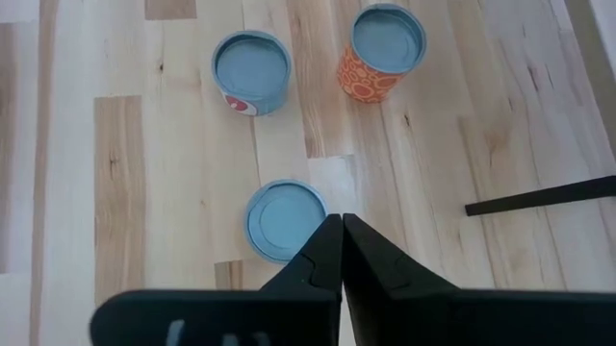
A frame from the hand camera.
Operator: To crop the blue-topped can at column 251, row 59 out of this picture while leaving the salmon can at column 383, row 53 in, which edge, right or left, should the crop come from? Format: JSON
Robot: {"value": "left"}
Operator: Facing the camera, which way do I nudge the blue-topped can at column 251, row 59 so it gets nearer the salmon can at column 383, row 53, my right or left? Format: JSON
Robot: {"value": "left"}
